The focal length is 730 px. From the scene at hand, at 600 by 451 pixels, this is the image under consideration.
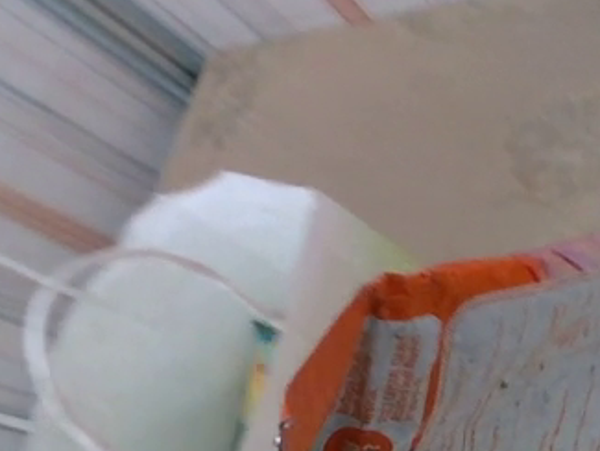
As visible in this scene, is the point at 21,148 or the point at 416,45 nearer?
the point at 416,45

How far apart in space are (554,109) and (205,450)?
0.35 m

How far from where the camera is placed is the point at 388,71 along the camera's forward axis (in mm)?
686

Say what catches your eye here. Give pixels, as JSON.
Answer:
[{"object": "orange-white packet", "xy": [575, 446]}]

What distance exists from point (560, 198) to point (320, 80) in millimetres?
310

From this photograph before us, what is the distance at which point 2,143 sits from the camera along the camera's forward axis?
2.629 feet

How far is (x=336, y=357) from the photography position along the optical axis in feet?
0.34

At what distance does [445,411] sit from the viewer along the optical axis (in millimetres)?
122

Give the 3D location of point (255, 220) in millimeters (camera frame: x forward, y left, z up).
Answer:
(377, 23, 2)

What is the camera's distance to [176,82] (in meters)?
0.95

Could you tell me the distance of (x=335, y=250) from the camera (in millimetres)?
294

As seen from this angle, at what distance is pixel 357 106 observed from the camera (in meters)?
0.69

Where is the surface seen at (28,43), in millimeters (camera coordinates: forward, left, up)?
(818, 307, 205)

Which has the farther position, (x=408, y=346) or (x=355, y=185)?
(x=355, y=185)

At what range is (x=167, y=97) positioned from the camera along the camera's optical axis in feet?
3.12

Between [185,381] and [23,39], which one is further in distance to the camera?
[23,39]

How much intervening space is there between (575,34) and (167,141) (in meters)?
0.55

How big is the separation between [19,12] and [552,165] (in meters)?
0.60
